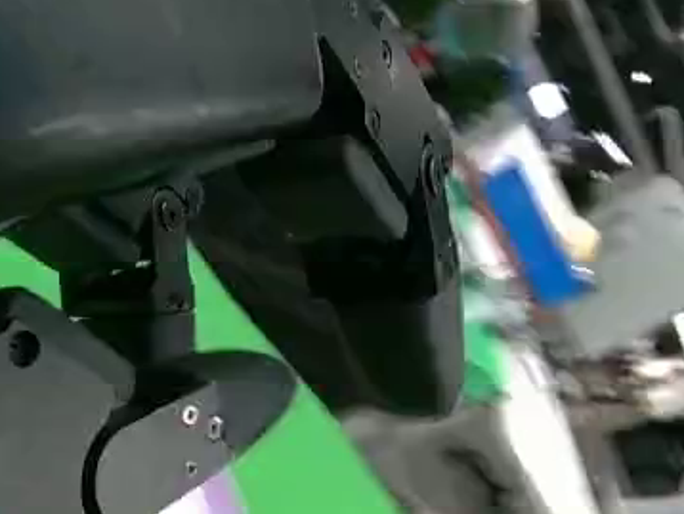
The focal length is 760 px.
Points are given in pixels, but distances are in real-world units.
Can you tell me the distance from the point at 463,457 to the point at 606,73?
302.6 centimetres

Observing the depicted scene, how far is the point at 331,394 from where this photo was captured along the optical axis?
111.0 centimetres

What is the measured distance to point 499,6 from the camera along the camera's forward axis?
1501mm

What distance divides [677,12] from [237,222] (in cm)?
462.3

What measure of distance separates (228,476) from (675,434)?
116.98 inches

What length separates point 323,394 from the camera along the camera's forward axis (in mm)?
1109

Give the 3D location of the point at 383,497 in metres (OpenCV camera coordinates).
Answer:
(0.038, 0.226, 0.688)

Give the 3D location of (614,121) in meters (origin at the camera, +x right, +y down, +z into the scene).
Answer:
(1.756, -0.874, 4.957)

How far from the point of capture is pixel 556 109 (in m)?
5.031

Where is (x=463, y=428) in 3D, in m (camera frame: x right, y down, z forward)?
(0.472, 0.672, 2.892)

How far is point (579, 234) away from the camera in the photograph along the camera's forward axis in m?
1.140

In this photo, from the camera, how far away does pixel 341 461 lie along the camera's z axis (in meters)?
0.643

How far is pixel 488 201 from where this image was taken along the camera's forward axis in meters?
1.082

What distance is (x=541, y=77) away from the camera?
5.026 m

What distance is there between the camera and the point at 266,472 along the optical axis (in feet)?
1.696

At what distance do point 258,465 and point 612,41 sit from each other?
4916mm
